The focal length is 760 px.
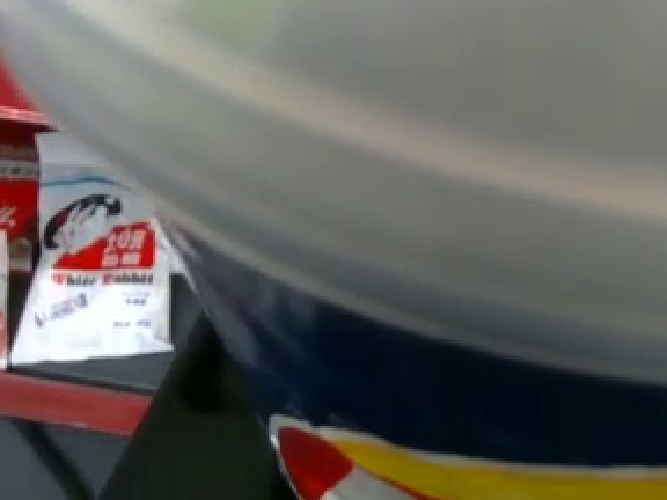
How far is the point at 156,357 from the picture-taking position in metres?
0.664

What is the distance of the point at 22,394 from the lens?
0.683 metres

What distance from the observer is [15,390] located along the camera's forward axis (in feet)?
2.230

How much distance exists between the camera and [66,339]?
0.668 m

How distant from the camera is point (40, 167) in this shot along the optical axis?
0.728 m

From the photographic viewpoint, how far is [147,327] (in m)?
0.667

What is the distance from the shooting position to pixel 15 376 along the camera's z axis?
672mm

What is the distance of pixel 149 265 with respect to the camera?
67.7cm
